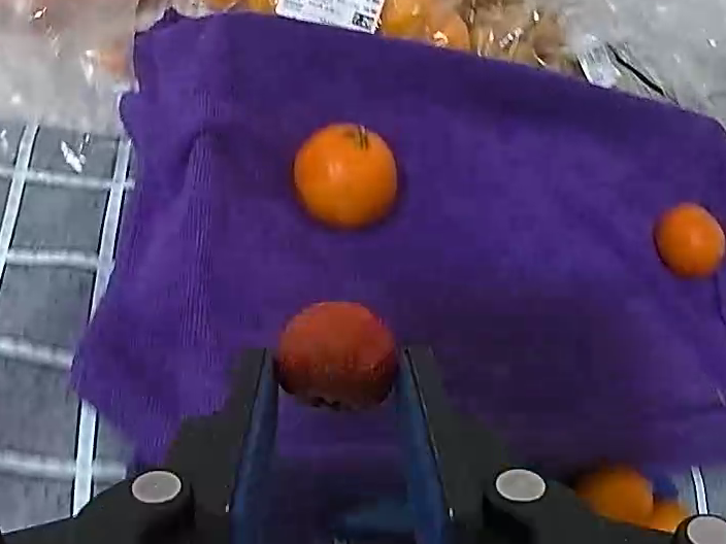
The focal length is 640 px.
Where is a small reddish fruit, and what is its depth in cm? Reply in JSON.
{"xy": [337, 351], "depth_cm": 11.5}
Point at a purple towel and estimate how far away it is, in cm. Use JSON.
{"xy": [500, 315], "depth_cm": 26.3}
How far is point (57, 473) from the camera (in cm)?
17.7
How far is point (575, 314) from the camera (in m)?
0.274
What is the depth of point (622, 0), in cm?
39.7
